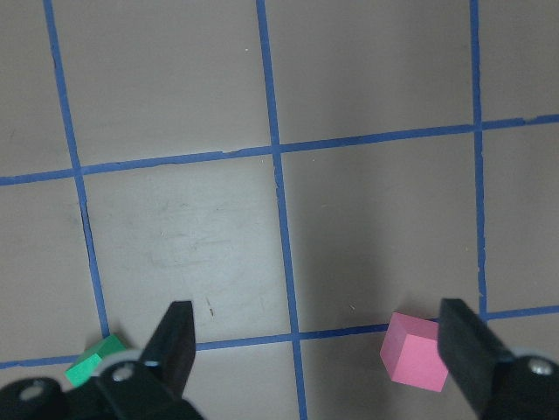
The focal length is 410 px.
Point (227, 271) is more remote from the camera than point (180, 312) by 14.5in.
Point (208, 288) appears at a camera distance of 19.9in.
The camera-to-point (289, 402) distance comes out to 20.8in.
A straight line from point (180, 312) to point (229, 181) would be 14.2in long.
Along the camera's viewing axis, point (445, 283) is 20.0in out.
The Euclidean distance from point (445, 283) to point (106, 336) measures 16.9in.
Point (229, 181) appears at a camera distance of 19.1in.
